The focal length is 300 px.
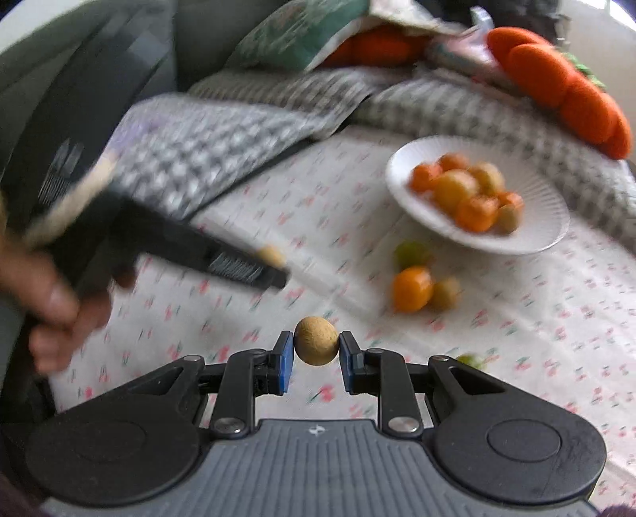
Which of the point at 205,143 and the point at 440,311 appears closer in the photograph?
the point at 440,311

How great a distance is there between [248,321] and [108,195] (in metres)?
0.171

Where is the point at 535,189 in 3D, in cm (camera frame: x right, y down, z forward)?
(26.4, -9.6, 27.5)

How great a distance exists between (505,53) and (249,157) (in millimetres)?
495

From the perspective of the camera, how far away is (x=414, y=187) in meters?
0.282

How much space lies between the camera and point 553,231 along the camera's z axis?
0.733 feet

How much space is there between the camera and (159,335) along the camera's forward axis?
0.754ft

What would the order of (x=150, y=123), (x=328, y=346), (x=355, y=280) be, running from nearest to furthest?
1. (x=328, y=346)
2. (x=355, y=280)
3. (x=150, y=123)

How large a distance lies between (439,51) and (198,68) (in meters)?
0.620

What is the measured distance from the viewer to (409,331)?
220 millimetres

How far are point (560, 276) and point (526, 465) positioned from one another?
0.964 ft

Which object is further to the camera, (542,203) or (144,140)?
(144,140)

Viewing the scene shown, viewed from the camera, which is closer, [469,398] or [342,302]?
[469,398]

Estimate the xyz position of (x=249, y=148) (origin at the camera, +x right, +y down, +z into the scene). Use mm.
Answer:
(-88, -158, 357)

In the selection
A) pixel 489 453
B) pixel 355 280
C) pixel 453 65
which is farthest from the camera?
pixel 453 65

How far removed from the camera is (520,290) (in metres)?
0.230

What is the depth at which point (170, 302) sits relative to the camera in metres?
0.254

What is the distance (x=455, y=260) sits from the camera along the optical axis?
0.857ft

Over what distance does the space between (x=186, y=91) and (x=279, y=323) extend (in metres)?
0.760

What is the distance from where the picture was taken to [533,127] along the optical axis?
32.6 cm

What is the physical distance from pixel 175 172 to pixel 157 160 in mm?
36

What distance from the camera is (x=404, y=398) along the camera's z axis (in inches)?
2.64

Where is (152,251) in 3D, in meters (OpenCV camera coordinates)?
(-0.060, -0.007, 0.096)
